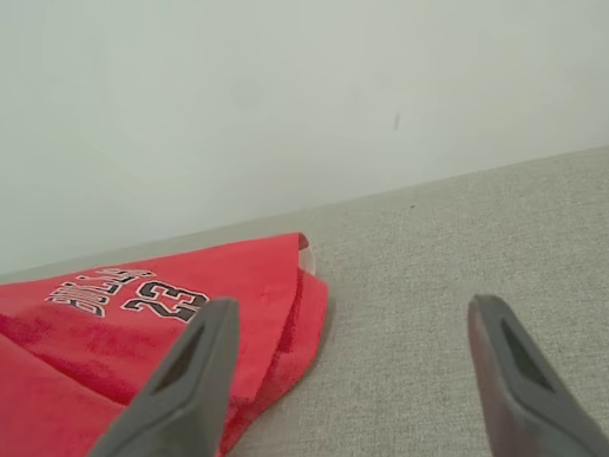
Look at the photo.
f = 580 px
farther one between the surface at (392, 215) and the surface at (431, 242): the surface at (392, 215)
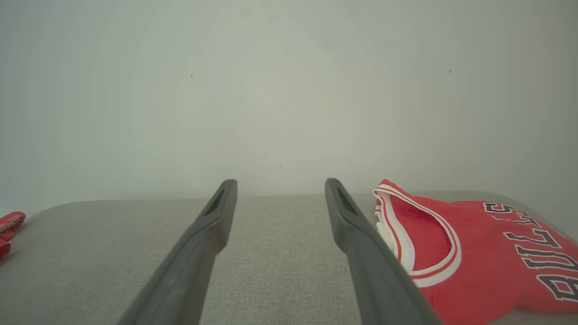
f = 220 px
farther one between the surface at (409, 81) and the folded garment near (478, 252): the surface at (409, 81)
